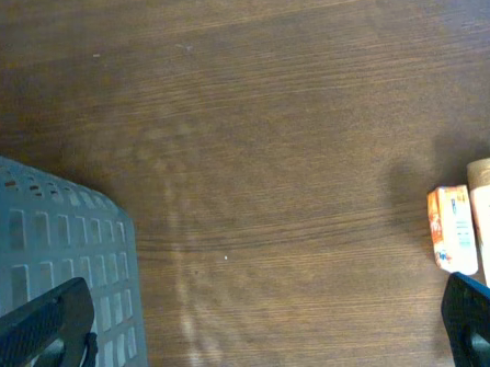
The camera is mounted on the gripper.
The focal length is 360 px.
(1) gap between jaw tips and the grey perforated basket @ (21, 230)?
Solution: ~20.4 cm
